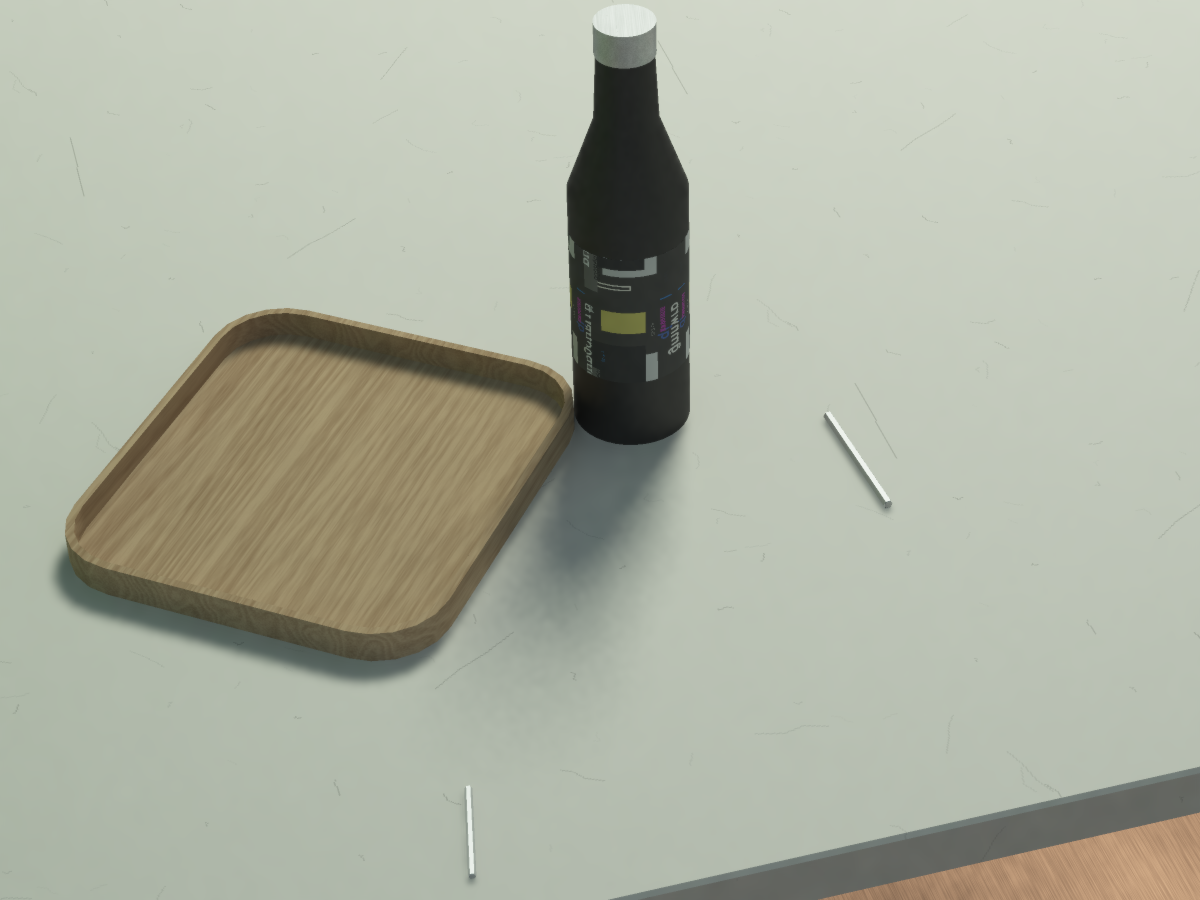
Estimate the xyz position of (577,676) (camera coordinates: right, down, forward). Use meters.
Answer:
(-0.010, 0.105, 1.358)

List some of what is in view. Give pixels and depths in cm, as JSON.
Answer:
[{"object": "tray", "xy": [324, 483], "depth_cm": 146.7}, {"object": "bottle", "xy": [628, 247], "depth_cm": 141.3}]

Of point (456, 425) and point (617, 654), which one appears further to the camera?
point (456, 425)

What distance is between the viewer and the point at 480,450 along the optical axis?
4.871 ft

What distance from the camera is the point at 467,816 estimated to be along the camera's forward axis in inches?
50.60

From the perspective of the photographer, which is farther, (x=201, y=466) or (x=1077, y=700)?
(x=201, y=466)

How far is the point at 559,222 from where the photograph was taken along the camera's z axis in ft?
5.41

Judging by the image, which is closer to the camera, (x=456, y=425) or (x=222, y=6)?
(x=456, y=425)

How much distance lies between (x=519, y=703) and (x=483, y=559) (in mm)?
92

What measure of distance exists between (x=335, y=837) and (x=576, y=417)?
31.0 centimetres

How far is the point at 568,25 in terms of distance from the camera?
1.81 meters

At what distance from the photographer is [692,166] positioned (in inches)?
66.49

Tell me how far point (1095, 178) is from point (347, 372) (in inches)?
17.75

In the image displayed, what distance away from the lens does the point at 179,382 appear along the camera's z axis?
4.958 feet

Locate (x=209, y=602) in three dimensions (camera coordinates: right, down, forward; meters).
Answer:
(-0.185, 0.072, 1.385)

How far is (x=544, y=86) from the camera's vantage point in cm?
176.0

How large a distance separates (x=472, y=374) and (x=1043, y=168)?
0.37 m

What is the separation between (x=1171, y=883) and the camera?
222.4 centimetres
